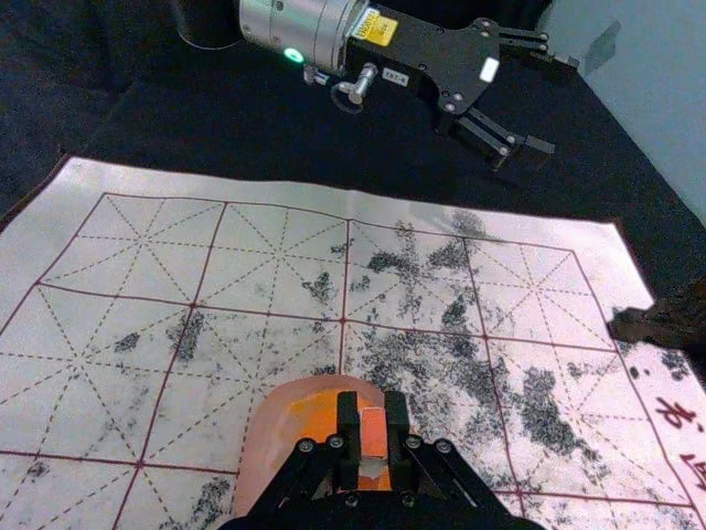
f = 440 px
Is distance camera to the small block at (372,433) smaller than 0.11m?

nope

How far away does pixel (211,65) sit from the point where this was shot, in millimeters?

513mm or so.

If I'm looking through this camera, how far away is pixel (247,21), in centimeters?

I'd estimate 29.0cm.

